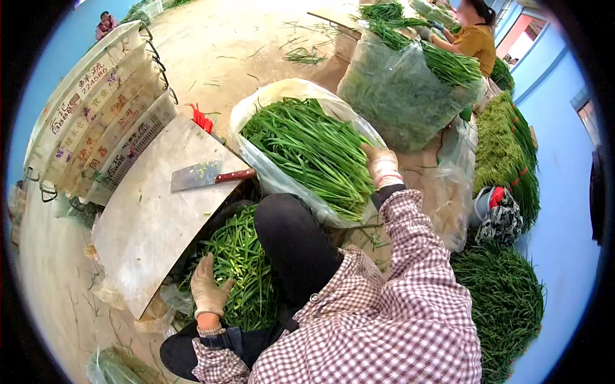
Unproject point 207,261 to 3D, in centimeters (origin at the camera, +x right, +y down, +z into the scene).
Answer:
(-24.0, 15.5, 41.5)

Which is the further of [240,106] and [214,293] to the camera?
[240,106]

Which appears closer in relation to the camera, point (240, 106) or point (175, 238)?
point (175, 238)

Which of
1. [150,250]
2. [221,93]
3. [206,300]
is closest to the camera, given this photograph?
[206,300]

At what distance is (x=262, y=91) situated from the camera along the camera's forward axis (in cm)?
59.0

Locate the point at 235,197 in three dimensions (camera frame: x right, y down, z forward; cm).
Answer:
(-24.4, 0.2, 64.9)

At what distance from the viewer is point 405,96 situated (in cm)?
71.5

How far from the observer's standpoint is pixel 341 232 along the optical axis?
0.849 m

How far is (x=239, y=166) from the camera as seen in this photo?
563 mm

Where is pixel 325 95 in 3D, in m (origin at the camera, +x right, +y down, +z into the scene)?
(0.071, -0.382, 0.668)

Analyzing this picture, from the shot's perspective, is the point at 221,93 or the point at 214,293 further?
the point at 221,93

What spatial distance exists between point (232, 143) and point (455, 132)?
5.379ft

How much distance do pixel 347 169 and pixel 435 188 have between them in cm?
71.3

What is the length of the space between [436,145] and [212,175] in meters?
1.345

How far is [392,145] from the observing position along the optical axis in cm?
103.7

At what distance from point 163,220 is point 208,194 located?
18.6 cm

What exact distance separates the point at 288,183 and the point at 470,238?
1033mm

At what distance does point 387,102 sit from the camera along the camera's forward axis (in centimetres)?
78.6

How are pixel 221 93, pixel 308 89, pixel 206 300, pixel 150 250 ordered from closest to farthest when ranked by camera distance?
pixel 206 300, pixel 150 250, pixel 308 89, pixel 221 93

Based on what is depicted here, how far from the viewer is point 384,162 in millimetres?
468

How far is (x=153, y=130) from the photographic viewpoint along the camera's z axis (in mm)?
649

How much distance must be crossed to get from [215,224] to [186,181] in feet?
0.563

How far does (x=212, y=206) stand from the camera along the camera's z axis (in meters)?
0.519
